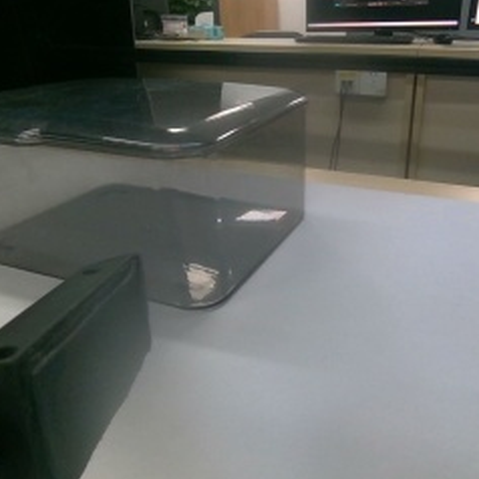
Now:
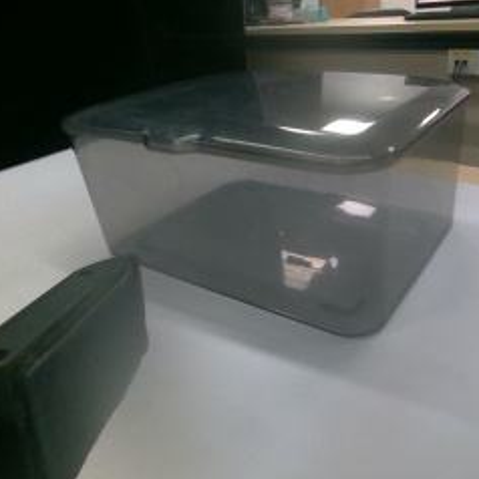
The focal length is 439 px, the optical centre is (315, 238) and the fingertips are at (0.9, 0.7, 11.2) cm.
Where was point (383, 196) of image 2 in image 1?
[214, 180]
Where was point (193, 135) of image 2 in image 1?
[38, 128]
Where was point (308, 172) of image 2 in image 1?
[141, 159]
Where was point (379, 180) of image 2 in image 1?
[209, 167]
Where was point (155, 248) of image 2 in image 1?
[16, 247]
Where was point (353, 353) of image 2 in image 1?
[197, 322]
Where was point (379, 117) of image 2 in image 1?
[214, 114]
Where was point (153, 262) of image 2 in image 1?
[13, 260]
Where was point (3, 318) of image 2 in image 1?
out of view
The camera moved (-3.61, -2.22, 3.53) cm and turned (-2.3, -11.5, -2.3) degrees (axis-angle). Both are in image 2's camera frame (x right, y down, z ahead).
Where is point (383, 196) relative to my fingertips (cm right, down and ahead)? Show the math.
In image 1: (214, 180)
Lens distortion: small
Without the rotation = (214, 180) rotated by (2.3, 11.5, 2.3) degrees = (306, 161)
Parallax in x = 306 − 383 = -77 px
Pixels from centre = 306 − 315 = -9 px
Depth = (focal length × move right − pixels from centre × move ahead) / parallax = (439 × (-3.61) − (-9) × 3.53) / (-77) = (-1584.79 − (-31.77)) / (-77) = -1553.02 / (-77) = 20.2 cm
Right of the camera = (x − centre x) × depth / focal length = (383 − 315) × 20.2 / 439 = 3.1 cm
Down from the camera = (y − centre y) × depth / focal length = (196 − 238) × 20.2 / 439 = -1.9 cm
Offset = (right, down, depth) − fingertips = (3.1, -1.9, 20.2) − (0.9, 0.7, 11.2) = (2.2, -2.6, 9.0) cm
Is that point where the fingertips would close? no
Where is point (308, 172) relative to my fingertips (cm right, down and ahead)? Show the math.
In image 1: (141, 159)
Lens distortion: small
Without the rotation = (141, 159) rotated by (2.3, 11.5, 2.3) degrees = (239, 141)
Parallax in x = 239 − 308 = -69 px
Pixels from centre = 239 − 315 = -76 px
Depth = (focal length × move right − pixels from centre × move ahead) / parallax = (439 × (-3.61) − (-76) × 3.53) / (-69) = (-1584.79 − (-268.28)) / (-69) = -1316.51 / (-69) = 19.1 cm
Right of the camera = (x − centre x) × depth / focal length = (308 − 315) × 19.1 / 439 = -0.3 cm
Down from the camera = (y − centre y) × depth / focal length = (172 − 238) × 19.1 / 439 = -2.9 cm
Offset = (right, down, depth) − fingertips = (-0.3, -2.9, 19.1) − (0.9, 0.7, 11.2) = (-1.2, -3.6, 7.9) cm
Is that point where the fingertips would close? no
